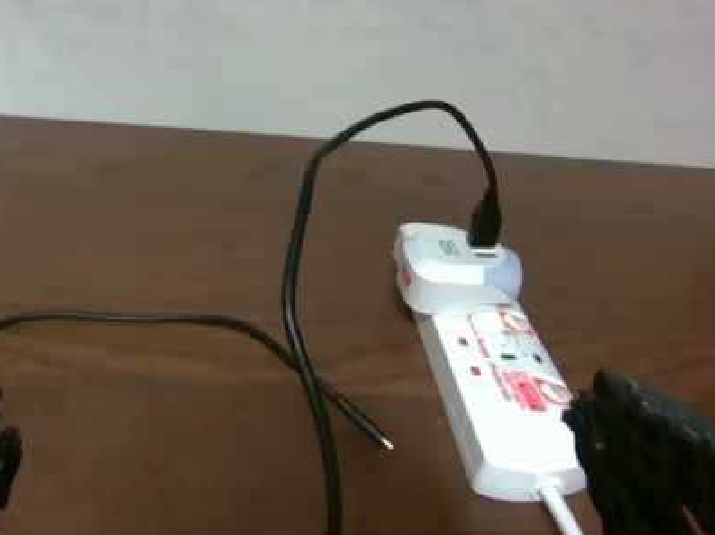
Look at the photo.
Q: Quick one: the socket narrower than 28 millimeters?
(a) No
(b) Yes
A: a
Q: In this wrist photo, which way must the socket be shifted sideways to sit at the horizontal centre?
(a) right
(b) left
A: b
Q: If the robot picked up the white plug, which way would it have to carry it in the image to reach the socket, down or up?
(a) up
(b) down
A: b
